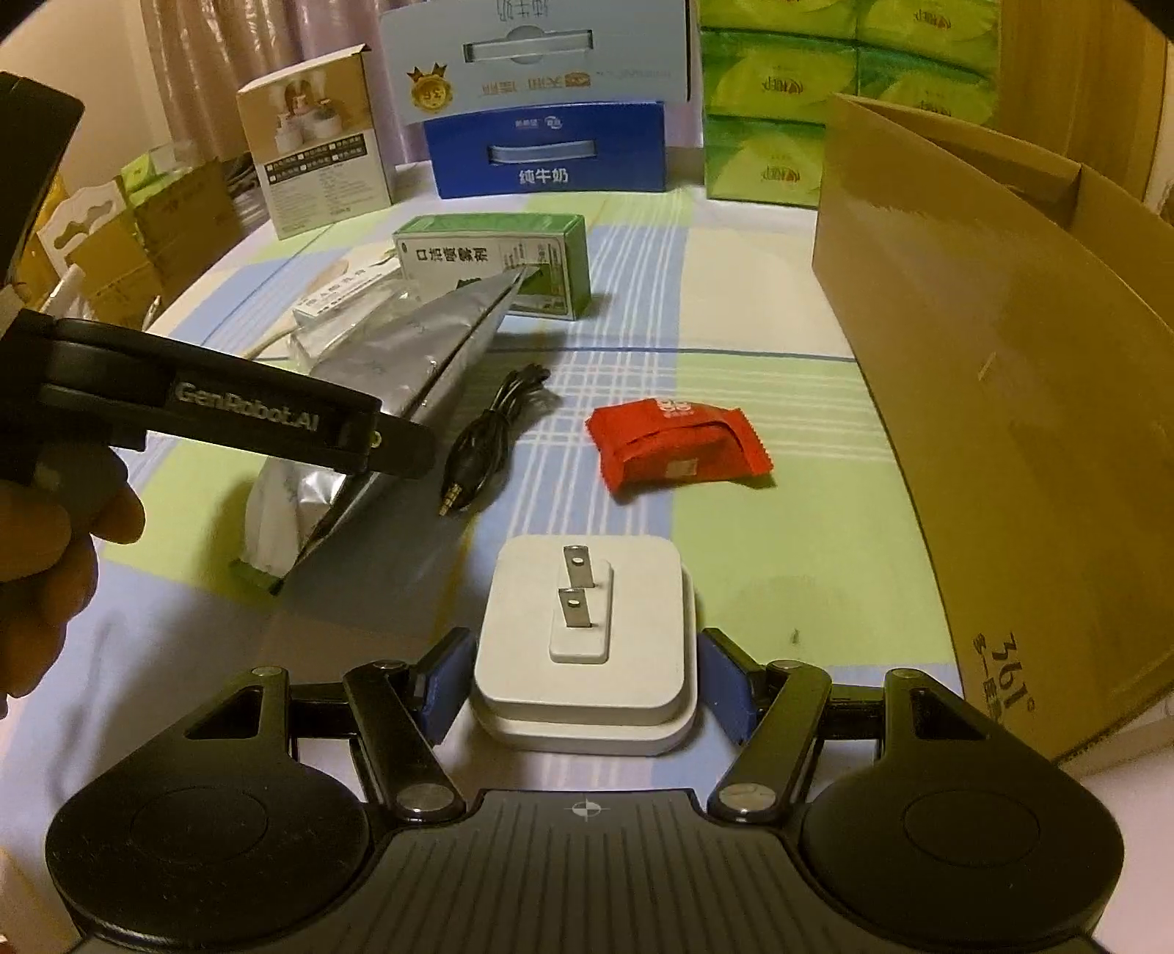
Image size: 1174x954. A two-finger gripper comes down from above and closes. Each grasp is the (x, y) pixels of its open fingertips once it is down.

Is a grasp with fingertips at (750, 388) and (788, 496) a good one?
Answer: No

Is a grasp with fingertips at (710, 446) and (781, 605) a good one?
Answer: No

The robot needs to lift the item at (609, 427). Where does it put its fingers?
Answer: [[655, 388], [690, 525]]

